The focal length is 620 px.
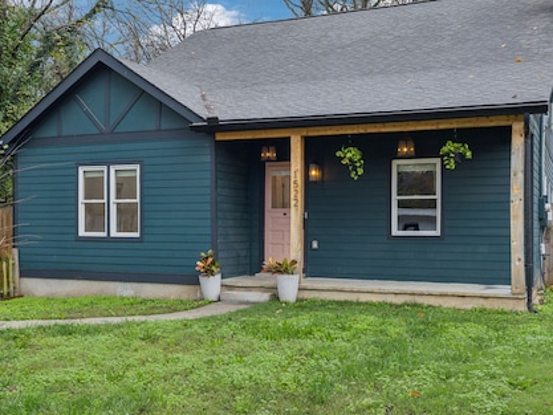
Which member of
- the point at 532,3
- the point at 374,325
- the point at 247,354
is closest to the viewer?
the point at 247,354

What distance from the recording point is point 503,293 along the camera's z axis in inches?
353

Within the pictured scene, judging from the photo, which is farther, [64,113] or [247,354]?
[64,113]

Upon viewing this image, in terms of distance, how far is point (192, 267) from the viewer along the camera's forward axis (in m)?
10.7

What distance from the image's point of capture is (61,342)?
660cm

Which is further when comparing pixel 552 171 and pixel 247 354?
pixel 552 171

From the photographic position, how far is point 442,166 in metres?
10.3

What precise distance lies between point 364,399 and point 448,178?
6350mm

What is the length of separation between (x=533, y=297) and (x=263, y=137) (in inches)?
195

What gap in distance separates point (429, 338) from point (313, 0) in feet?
67.5

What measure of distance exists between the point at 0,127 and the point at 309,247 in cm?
940

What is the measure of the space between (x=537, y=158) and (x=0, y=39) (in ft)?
43.7

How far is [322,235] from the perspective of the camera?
1121 centimetres

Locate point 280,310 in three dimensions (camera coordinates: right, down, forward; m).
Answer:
(0.05, 1.47, 8.85)

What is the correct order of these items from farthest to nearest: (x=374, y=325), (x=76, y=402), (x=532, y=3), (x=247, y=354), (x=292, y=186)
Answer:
(x=532, y=3), (x=292, y=186), (x=374, y=325), (x=247, y=354), (x=76, y=402)

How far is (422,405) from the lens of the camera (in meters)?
4.42

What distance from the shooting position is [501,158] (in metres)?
9.91

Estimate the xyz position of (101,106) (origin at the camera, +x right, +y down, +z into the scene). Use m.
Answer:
(-3.22, -1.85, 11.38)

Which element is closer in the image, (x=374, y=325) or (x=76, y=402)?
(x=76, y=402)

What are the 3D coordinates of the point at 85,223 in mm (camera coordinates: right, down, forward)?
(-3594, 300, 11602)

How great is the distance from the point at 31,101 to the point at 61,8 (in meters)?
4.11

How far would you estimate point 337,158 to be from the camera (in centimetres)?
1111

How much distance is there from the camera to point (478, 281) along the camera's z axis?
392 inches
